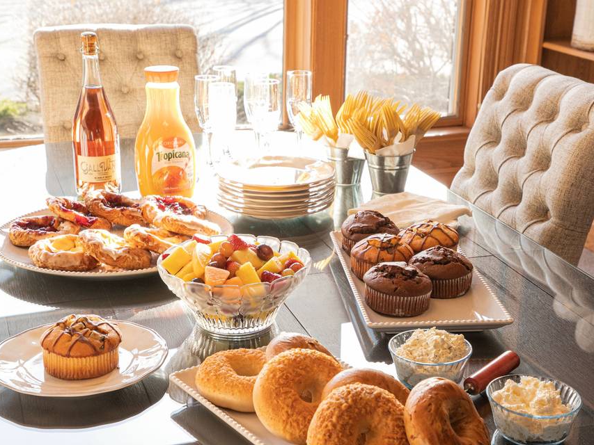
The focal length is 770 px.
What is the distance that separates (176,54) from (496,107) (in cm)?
101

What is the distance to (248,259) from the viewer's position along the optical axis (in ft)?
3.37

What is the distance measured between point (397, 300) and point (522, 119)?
3.33 feet

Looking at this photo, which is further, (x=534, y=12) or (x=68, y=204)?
(x=534, y=12)

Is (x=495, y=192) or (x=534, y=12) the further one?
(x=534, y=12)

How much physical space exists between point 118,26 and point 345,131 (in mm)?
1075

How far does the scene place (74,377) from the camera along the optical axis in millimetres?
897

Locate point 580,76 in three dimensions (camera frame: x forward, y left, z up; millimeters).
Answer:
(3505, -1284, 664)

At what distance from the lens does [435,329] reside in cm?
97

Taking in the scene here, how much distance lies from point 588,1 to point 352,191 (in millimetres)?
1917

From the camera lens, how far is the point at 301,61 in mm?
3196

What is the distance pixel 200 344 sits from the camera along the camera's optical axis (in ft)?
3.34

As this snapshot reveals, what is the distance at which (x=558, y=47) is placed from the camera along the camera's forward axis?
3.28 meters

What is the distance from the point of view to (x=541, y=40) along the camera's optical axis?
3358 mm

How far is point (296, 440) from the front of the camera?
0.77 meters

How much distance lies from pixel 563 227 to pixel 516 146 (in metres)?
0.31

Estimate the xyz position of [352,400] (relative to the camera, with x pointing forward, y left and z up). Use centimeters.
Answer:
(72, -5, -17)

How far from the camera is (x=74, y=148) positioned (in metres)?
1.51

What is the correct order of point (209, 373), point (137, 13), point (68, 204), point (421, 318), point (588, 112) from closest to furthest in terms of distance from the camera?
1. point (209, 373)
2. point (421, 318)
3. point (68, 204)
4. point (588, 112)
5. point (137, 13)

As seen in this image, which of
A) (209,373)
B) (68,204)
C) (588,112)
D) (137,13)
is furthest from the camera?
(137,13)

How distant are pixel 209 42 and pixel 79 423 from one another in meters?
2.50

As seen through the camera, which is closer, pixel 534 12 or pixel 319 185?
pixel 319 185

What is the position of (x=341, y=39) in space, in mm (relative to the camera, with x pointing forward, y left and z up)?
(3129, -181, 747)
